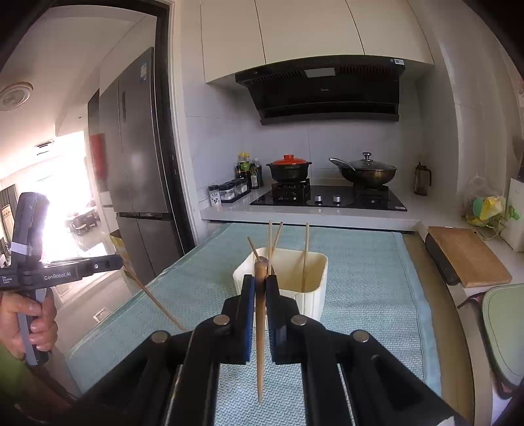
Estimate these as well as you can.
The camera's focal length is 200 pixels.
Is the red-lidded pot at (x=288, y=169) narrow enough for a parallel gripper with a 9 cm stroke? Yes or no? No
If the red-lidded pot at (x=288, y=169) marks the destination, how far should the fridge at (x=144, y=187) travel left/right, up/down and forward/back as the camera sees it? Measure in centimeters. Use signs: + is left and down and forward. [-85, -5, -8]
